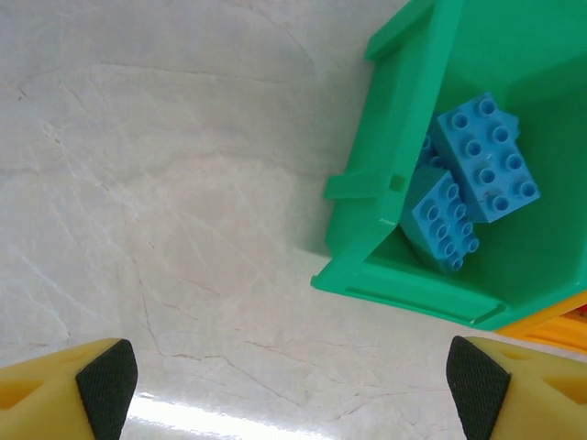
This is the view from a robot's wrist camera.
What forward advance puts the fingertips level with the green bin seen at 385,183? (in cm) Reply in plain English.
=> Only counting the approach direction, the green bin seen at 385,183 is forward of the fingertip plane by 6.9 cm.
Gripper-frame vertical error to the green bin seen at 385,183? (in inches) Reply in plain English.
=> The TCP, moving up or down in gripper coordinates to center on the green bin seen at 385,183, needs to go 0.9 in up.
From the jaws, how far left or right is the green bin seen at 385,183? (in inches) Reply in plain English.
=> Compared with the fingertips, the green bin seen at 385,183 sits off to the side by 1.5 in to the right.
